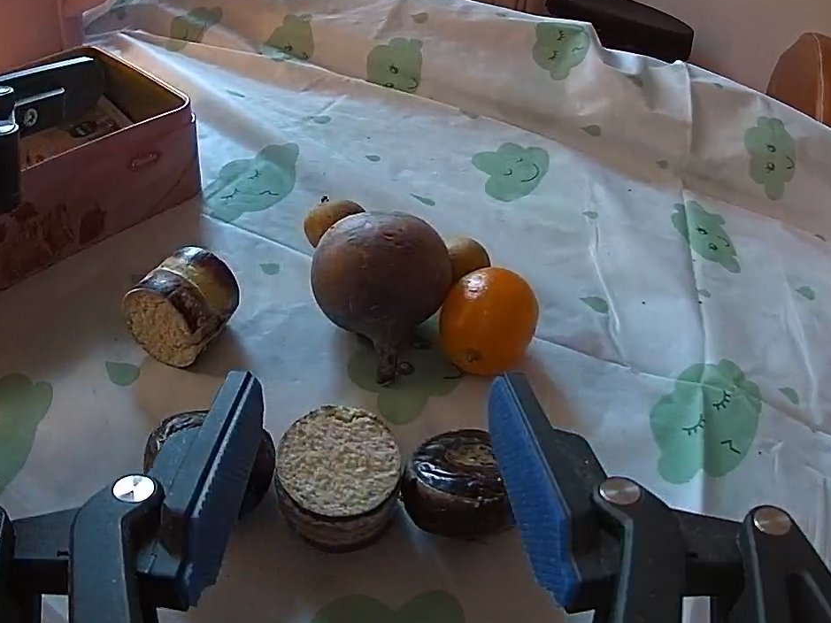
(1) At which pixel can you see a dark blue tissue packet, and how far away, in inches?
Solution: I can't tell, because I don't see any dark blue tissue packet.
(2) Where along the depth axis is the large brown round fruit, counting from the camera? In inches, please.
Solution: about 6.8 in
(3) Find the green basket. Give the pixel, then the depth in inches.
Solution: I can't spot any green basket.
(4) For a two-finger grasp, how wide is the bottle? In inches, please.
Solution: I can't see the bottle here.
